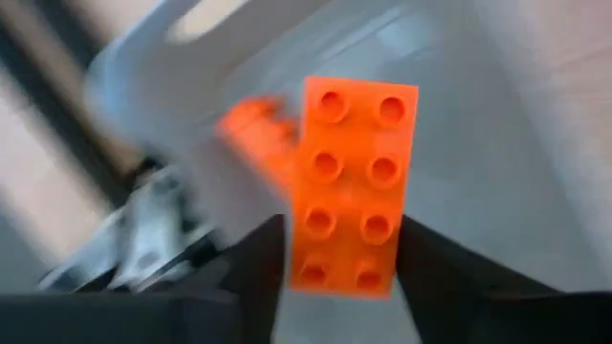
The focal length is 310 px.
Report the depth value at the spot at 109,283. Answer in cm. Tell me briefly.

Measured from the camera, the spot at 109,283 is 13.0 cm away.

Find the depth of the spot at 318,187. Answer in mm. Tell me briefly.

Seen from the camera, the spot at 318,187 lies at a depth of 89 mm.

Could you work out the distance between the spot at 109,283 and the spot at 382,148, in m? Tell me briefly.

Between the spot at 109,283 and the spot at 382,148, the distance is 0.125 m.

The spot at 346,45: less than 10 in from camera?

Yes.

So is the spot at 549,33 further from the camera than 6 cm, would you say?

Yes.

